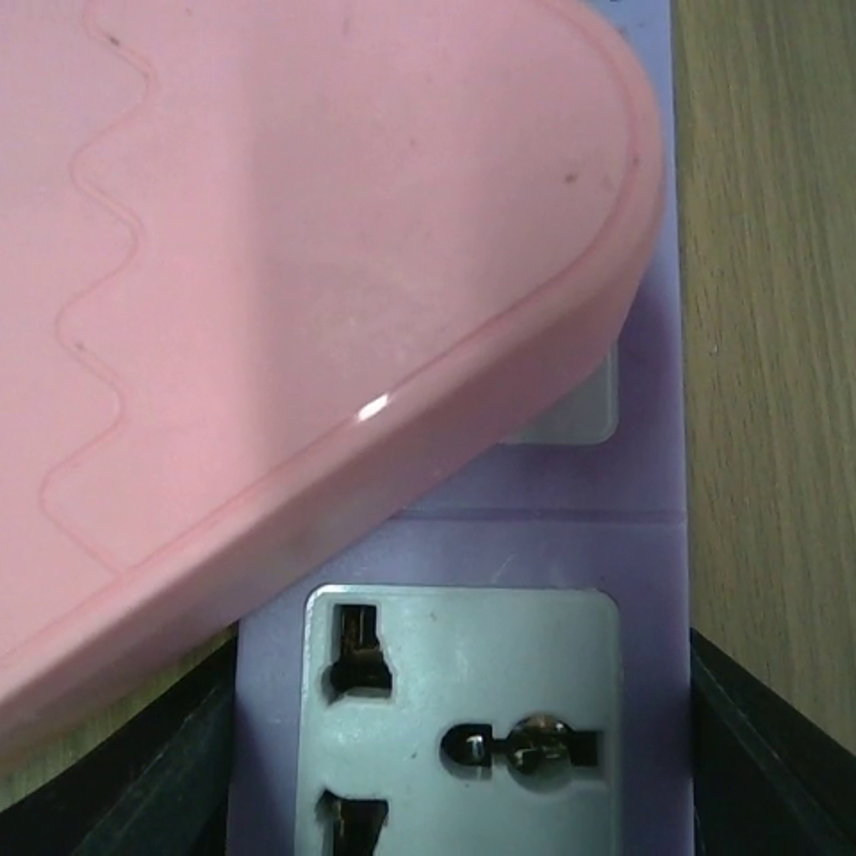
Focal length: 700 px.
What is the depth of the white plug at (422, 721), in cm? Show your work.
Actual size ≈ 3.5 cm
Endpoints: (301, 720), (619, 723)
Size in the image = √((619 − 301)² + (723 − 720)²) = 318 px
Distance from the camera = focal length × actual size / size in the image = 700 × 3.5 / 318 = 7.7 cm
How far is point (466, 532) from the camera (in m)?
0.078
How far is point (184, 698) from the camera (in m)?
0.073
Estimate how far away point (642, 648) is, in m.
0.077
